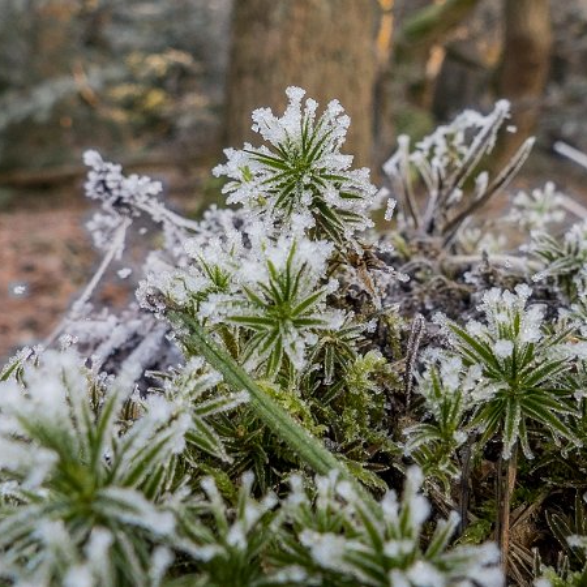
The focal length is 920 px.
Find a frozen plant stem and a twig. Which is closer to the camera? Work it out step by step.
Frozen plant stem: at (265, 405), depth ≈ 11.1 cm
Twig: at (95, 278), depth ≈ 15.6 cm
Compare the depths: 11.1 < 15.6
Closer: frozen plant stem
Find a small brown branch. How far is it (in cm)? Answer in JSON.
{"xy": [506, 508], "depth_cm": 11.8}
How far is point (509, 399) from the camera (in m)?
0.116
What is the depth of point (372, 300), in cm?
13.3
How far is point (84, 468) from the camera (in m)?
0.091
